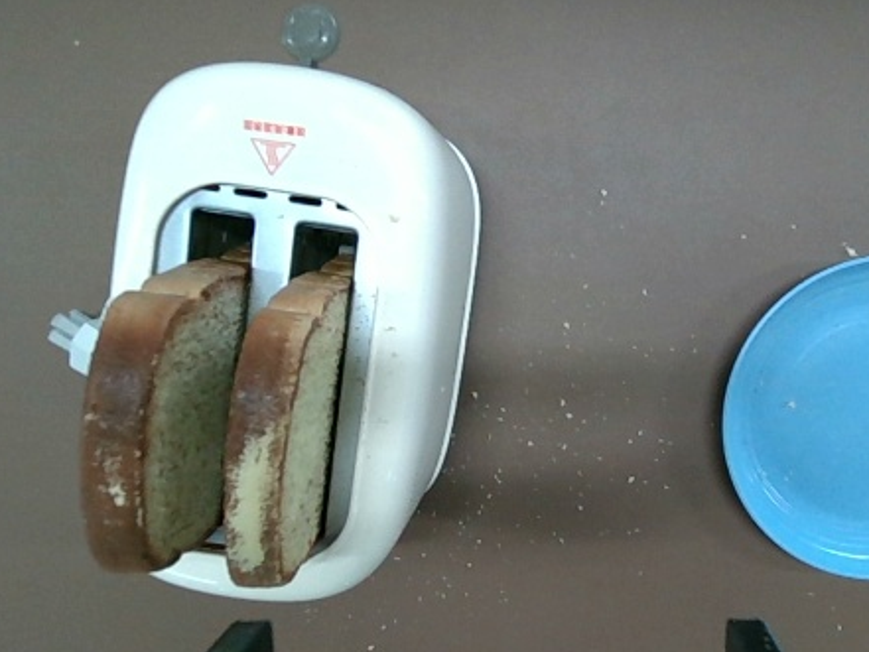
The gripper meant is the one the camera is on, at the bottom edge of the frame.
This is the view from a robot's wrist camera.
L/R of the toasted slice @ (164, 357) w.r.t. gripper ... left
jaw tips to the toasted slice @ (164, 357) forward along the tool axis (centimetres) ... 8
